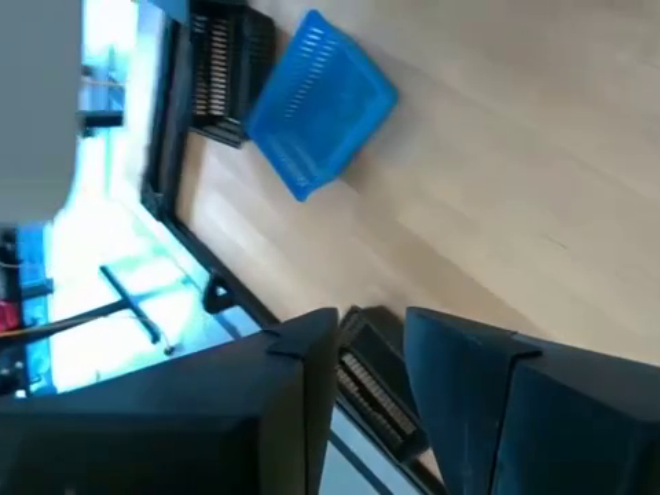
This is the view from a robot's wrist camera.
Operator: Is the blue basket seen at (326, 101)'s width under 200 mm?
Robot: yes
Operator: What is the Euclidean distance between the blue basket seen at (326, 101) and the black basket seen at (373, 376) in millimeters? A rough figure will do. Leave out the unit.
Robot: 324
